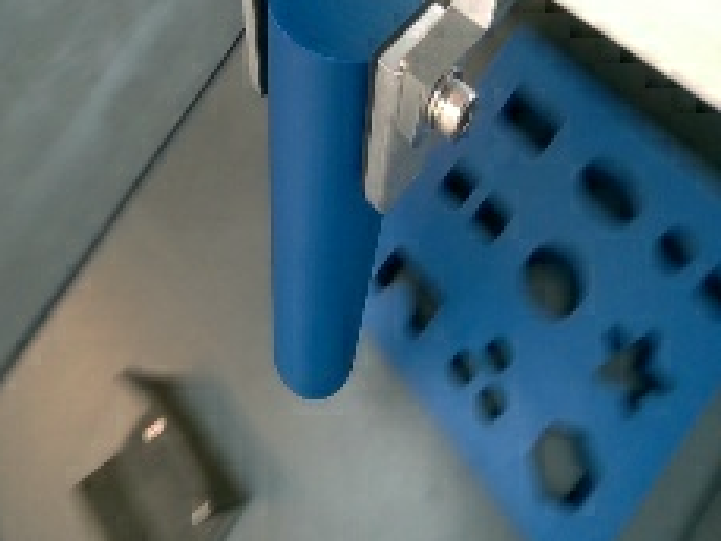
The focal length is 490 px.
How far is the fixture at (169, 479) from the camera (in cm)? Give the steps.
Actual span ≈ 11.5 cm
Edge pixels: (99, 521), (215, 452)
Span in pixels = √((215 - 99)² + (521 - 452)²) = 135 px
Depth = focal length × actual span / span in pixels = 490 × 11.5 / 135 = 41.7 cm
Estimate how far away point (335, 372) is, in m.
0.22
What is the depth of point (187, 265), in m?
0.51
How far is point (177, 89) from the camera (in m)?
0.54
